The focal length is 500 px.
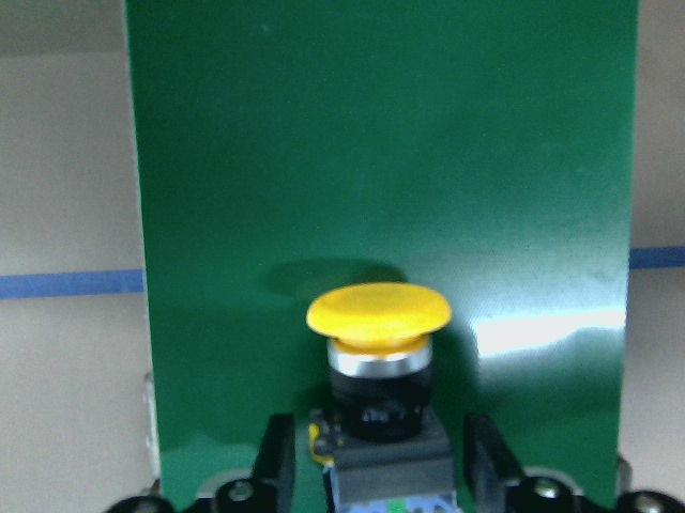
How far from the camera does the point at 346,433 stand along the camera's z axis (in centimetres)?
14.1

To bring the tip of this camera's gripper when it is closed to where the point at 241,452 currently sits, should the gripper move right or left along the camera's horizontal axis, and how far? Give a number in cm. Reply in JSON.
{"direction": "left", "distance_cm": 4.4}

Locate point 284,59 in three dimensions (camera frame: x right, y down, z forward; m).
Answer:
(-0.018, -0.055, 0.139)

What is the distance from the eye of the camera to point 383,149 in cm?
14.5

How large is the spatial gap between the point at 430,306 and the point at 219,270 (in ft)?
0.202

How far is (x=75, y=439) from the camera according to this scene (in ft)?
0.723

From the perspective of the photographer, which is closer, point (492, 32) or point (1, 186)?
point (492, 32)

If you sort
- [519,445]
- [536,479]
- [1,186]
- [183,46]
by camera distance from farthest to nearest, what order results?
[1,186] → [519,445] → [183,46] → [536,479]

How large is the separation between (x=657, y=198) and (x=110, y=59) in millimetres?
252

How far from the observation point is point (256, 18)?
136mm

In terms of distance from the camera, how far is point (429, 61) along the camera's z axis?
0.468ft

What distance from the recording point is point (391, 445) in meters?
0.135

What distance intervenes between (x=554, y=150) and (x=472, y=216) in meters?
0.032

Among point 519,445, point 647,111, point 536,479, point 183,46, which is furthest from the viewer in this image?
point 647,111

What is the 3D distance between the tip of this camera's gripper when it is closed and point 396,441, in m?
0.026

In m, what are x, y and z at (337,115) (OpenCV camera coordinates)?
(-0.003, -0.040, 0.142)

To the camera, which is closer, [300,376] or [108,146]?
[300,376]

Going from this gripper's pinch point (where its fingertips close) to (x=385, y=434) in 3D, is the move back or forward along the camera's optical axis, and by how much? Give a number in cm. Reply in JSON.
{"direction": "back", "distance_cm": 2.5}

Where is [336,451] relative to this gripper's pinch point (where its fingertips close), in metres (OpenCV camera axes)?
(-0.015, -0.006, -0.027)

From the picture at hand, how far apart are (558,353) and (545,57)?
0.299ft

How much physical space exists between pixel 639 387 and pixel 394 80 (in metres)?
0.204

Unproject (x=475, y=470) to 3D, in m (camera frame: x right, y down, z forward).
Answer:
(0.038, 0.063, 0.145)

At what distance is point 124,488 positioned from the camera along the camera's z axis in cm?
22.6

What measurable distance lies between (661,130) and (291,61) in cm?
18.7

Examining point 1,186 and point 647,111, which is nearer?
point 1,186

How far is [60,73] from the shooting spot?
7.91 inches

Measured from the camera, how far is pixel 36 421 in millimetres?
218
